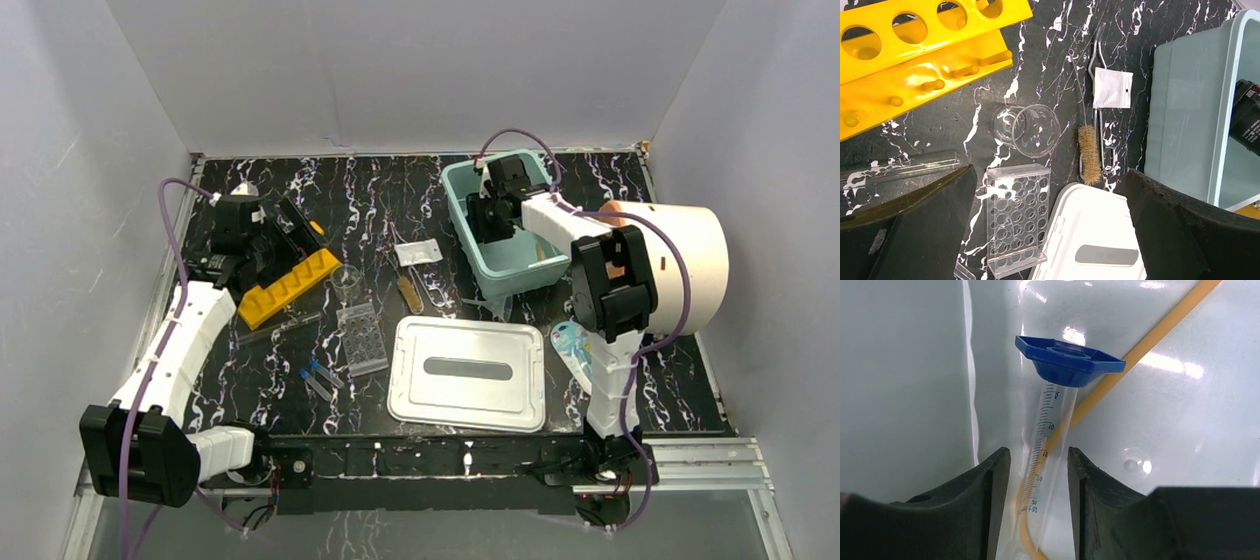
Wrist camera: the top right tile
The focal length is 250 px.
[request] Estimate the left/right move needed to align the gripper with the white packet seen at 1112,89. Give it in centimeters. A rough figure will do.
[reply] Looks like 10 cm right.
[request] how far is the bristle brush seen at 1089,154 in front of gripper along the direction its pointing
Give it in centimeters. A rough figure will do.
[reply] It's 15 cm.
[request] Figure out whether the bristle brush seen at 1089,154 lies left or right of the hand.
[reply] right
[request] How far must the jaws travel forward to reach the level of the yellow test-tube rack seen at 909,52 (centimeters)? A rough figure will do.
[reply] Still 8 cm.
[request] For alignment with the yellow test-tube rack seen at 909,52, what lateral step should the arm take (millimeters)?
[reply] From here, 98 mm left.
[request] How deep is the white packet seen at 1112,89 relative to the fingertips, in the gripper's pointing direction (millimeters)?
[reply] 239 mm more.
